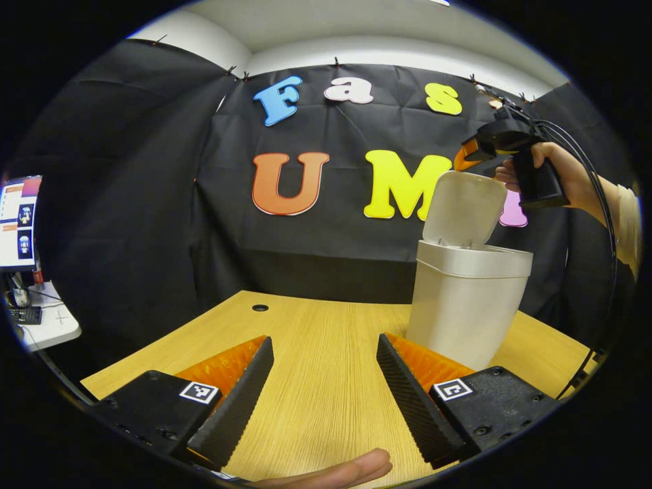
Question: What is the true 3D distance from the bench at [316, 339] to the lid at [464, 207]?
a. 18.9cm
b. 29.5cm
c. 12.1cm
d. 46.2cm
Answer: d.

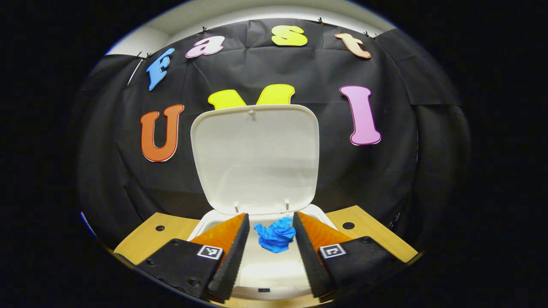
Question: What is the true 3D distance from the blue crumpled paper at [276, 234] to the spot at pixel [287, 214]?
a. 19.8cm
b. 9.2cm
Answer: b.

